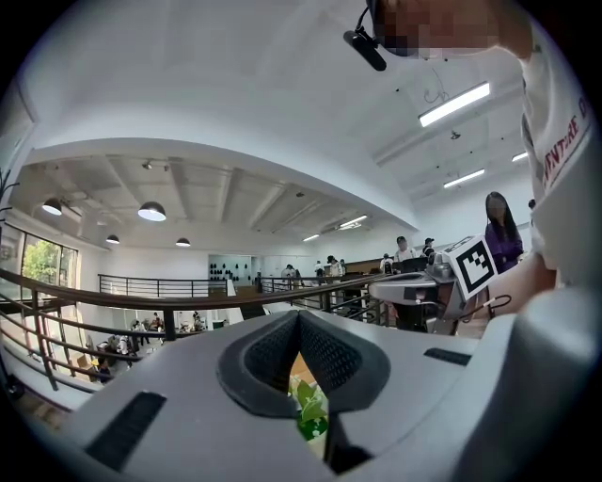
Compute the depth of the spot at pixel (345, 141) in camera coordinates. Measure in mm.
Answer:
About 2255 mm.
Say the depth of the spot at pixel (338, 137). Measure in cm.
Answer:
Depth: 213.8 cm.
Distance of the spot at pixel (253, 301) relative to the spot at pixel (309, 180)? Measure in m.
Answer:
Best guess: 1.338 m.
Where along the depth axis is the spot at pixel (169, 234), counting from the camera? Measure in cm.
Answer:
Roughly 471.0 cm.
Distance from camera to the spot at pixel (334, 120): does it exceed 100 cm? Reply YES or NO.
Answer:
YES
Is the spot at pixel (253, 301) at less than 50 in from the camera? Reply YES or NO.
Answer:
YES
